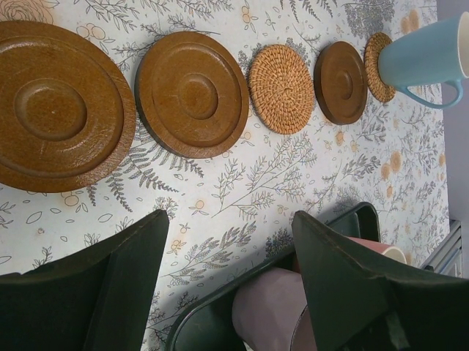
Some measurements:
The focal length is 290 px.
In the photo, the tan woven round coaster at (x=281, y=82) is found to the right of the gripper.
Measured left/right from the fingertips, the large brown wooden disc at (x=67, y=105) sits 4.4 inches to the left.
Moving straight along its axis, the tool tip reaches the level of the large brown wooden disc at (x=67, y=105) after 3.2 inches.
